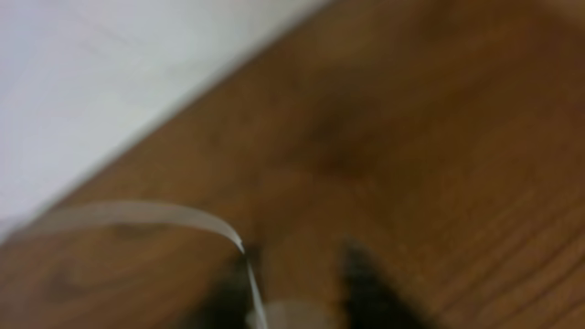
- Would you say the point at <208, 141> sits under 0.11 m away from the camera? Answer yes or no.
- No
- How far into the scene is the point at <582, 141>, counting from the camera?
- From the viewpoint of this photo, the point at <582, 141> is 0.192 m away.
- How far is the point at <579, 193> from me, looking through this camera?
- From the lens, the point at <579, 193> is about 0.185 m away.
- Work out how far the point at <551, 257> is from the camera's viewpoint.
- The distance from the camera to the point at <551, 257> is 0.179 m.
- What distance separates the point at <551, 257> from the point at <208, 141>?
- The distance separating the point at <551, 257> and the point at <208, 141> is roughly 0.259 m.
